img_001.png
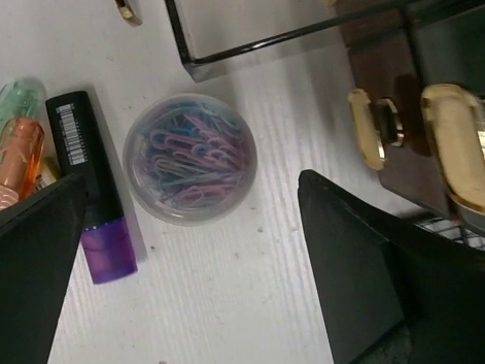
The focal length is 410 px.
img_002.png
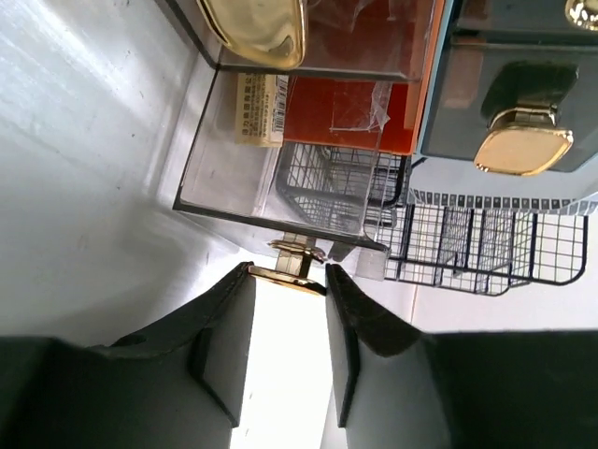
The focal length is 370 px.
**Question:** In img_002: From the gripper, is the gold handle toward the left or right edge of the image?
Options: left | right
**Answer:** right

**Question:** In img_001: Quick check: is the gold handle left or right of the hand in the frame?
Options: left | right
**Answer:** right

